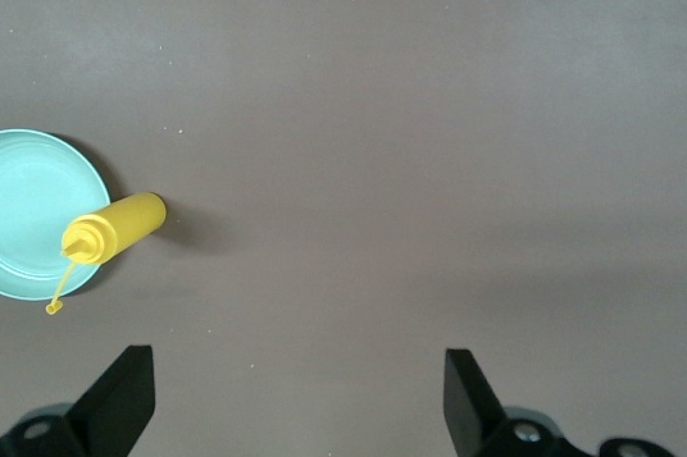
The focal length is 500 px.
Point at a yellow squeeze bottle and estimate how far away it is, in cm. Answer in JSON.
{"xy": [100, 234], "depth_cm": 43.2}
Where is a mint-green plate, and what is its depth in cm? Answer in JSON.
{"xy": [16, 187], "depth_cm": 57.2}
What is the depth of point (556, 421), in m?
0.604
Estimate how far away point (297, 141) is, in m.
0.563
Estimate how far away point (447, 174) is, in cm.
56.5
